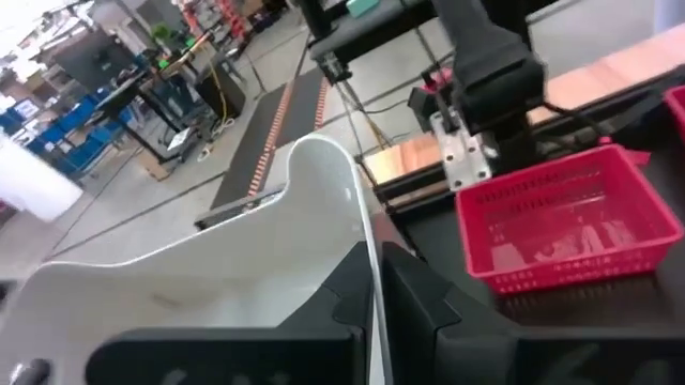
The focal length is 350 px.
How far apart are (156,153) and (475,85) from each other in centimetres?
370.3

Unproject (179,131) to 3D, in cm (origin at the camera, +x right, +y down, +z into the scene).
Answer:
(-176.3, -68.7, 366.6)

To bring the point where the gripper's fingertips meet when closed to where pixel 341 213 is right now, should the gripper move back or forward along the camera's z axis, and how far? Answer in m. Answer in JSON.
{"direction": "forward", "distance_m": 0.070}

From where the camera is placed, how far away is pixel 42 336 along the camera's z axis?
18.3 centimetres

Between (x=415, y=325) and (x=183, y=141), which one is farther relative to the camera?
(x=183, y=141)

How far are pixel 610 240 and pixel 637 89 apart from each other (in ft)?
0.611

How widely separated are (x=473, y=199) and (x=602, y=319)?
148mm

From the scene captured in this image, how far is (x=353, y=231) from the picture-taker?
0.183 meters

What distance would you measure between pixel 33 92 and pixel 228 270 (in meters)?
4.894

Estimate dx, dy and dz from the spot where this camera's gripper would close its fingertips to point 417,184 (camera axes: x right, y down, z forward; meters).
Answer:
(0.082, -0.033, 0.333)

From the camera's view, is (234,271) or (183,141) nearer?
(234,271)

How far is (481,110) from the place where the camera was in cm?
31.9

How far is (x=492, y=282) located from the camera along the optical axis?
0.973 feet

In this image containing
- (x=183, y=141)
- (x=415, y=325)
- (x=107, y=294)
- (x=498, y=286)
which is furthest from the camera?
(x=183, y=141)

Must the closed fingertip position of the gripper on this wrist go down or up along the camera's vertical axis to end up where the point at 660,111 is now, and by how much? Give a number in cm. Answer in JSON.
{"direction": "up", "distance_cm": 9.8}

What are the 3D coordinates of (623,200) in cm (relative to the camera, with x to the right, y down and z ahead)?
(24.2, 0.4, 29.9)

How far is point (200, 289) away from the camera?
0.214m

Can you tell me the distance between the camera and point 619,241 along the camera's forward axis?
0.960ft

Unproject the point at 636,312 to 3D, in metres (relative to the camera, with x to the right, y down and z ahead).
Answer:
(0.214, 0.086, 0.252)

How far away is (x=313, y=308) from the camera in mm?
65

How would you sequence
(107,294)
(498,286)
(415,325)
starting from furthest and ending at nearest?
(498,286) → (107,294) → (415,325)

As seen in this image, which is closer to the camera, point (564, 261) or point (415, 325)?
point (415, 325)

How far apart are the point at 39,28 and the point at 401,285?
508.4 centimetres

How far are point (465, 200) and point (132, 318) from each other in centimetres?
30.1

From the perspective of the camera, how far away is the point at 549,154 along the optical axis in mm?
364

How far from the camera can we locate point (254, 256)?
0.202 m

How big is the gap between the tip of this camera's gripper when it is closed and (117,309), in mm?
182
